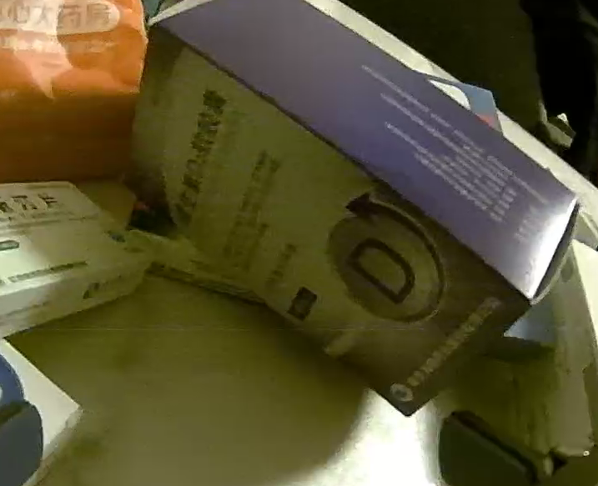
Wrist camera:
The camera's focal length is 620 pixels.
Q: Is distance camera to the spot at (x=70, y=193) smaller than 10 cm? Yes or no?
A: No
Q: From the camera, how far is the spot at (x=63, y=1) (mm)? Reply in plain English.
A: The spot at (x=63, y=1) is at a depth of 219 mm.
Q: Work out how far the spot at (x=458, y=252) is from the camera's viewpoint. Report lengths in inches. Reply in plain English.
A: The spot at (x=458, y=252) has a depth from the camera of 6.7 in.
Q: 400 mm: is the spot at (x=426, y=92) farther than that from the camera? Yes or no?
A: No
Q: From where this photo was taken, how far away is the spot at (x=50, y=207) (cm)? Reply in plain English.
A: In camera coordinates, the spot at (x=50, y=207) has a depth of 19.4 cm.
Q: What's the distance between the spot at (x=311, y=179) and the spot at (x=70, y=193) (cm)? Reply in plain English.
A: A straight line from the spot at (x=311, y=179) to the spot at (x=70, y=193) would be 8.9 cm long.
